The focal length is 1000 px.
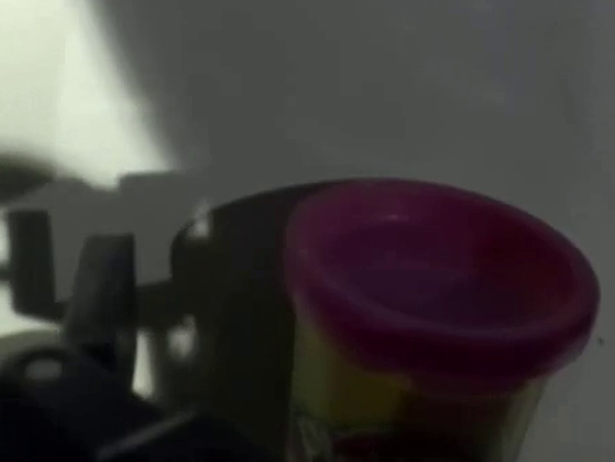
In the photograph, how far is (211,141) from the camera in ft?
0.603

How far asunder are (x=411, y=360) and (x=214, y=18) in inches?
2.68

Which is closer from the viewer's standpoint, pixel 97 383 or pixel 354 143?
pixel 97 383

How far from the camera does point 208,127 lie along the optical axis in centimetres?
18.3

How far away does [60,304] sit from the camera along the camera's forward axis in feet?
0.632

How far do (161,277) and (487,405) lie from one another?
0.067 meters

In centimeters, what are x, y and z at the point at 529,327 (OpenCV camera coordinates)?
(3.4, 1.5, 16.1)

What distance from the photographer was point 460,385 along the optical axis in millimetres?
157

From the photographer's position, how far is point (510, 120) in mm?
191

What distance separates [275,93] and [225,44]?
1.3 cm

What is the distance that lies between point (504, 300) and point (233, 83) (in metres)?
0.060

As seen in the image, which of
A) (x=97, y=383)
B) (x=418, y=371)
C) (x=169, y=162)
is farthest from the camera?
(x=169, y=162)

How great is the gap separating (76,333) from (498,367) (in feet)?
0.217

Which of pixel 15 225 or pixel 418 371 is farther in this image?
pixel 15 225

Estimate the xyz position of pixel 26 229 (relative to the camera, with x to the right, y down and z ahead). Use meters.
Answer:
(-0.053, 0.000, 0.185)

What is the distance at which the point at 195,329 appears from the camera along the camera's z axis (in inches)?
7.82

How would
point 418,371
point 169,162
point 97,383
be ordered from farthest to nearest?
point 169,162, point 418,371, point 97,383

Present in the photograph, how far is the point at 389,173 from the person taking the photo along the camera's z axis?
19.1 cm

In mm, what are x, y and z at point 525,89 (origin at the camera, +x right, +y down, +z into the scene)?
(40, -27, 188)

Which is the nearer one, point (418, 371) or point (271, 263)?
point (418, 371)

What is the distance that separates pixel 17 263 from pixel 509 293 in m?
0.090

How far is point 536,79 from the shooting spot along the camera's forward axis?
188 mm

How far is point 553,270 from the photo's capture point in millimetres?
172
